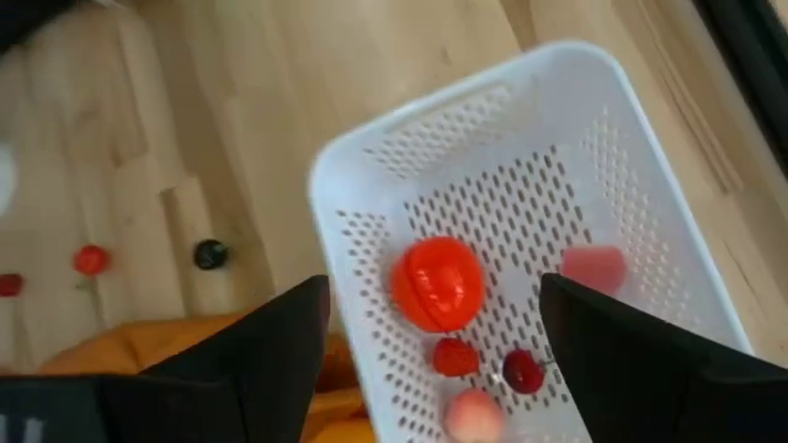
To pick up the orange oval toy fruit near (438, 275), how wide is it across, in metres? Digits only.
0.049
Which of the small white perforated plastic tub near (515, 164) and the orange oval toy fruit near (438, 275) is at the front, depth-wise?
orange oval toy fruit
Using depth, how far is the small white perforated plastic tub near (515, 164) from the orange oval toy fruit near (438, 275), in metres? Digits only.
0.090
